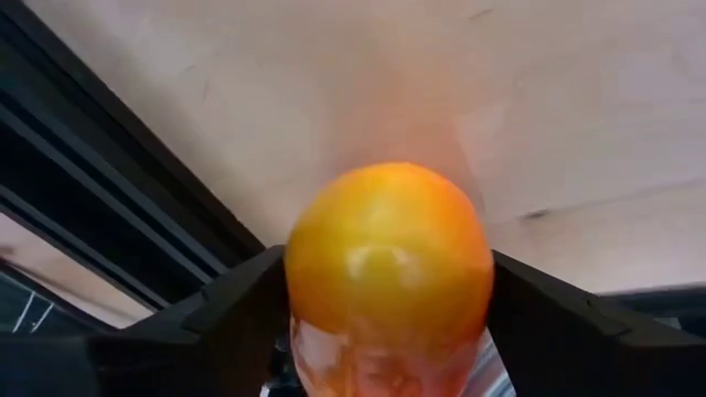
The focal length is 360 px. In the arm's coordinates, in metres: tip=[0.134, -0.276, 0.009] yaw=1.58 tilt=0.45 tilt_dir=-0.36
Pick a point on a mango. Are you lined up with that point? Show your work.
Mango: at (386, 254)
Spot straight below the gripper: (388, 263)
Error right in the picture: about 0.000 m
Error up in the picture: about 0.024 m
Picture right, in the arm's axes = (cos(yaw), sin(yaw)) = (cos(1.58), sin(1.58)) = (-0.009, 1.000)
Picture up, in the arm's axes = (-sin(yaw), cos(yaw)) = (-1.000, -0.009)
Move = error right * picture right + error up * picture up = 0.000 * (-0.009, 1.000) + 0.024 * (-1.000, -0.009) = (-0.024, 0.000) m
New position = tip + move = (0.134, -0.276) + (-0.024, 0.000) = (0.110, -0.276) m
Distance to move = sqrt((-0.024)^2 + 0.000^2) = 0.024 m
Lined up (within 0.02 m)? 0.024 >= 0.02, so no
